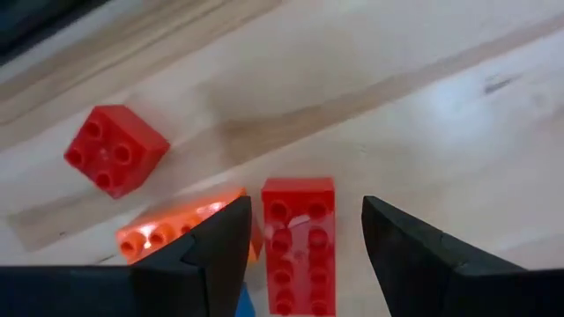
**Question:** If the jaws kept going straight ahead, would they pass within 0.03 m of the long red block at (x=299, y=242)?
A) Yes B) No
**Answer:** A

